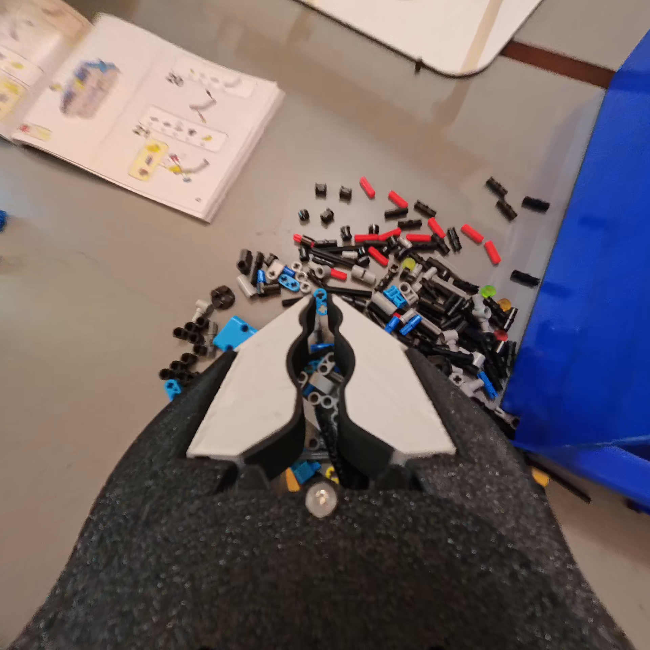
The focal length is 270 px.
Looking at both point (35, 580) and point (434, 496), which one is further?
point (35, 580)

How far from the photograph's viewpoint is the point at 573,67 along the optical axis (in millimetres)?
211

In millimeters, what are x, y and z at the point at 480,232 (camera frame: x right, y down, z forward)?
(107, -64, 188)

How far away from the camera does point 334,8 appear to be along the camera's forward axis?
9.11 inches

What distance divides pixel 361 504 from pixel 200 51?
344 mm

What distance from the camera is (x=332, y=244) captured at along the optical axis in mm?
186

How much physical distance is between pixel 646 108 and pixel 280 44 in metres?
0.256

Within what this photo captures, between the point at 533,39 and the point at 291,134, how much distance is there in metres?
0.209

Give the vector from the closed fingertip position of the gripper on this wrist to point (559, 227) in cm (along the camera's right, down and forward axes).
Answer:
(16.0, -5.1, 3.3)

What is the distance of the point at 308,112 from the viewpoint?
0.708 ft

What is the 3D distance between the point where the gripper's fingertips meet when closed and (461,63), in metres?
0.226

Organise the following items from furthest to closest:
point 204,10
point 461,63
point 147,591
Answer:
point 204,10 > point 461,63 > point 147,591

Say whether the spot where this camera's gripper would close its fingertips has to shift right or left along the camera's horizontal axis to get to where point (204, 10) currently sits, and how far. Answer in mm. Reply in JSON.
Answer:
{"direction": "left", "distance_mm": 107}

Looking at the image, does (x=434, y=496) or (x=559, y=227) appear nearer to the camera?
(x=434, y=496)

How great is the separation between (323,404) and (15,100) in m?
0.341

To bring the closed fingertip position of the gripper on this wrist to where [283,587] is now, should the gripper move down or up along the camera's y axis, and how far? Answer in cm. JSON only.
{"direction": "down", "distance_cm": 5.5}

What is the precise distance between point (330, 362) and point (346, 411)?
9.4cm

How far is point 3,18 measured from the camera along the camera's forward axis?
0.749ft

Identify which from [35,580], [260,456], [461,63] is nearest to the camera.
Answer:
[260,456]

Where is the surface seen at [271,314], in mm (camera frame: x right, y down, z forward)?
(-36, -7, 184)

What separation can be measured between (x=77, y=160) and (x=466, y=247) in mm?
292

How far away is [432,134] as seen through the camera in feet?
0.675

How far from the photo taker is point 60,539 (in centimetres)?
16.1

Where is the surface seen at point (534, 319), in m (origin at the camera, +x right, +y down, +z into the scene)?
(0.127, -0.003, 0.165)

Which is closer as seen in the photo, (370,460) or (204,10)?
(370,460)

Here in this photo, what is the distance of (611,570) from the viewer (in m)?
0.143

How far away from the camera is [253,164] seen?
20.9cm
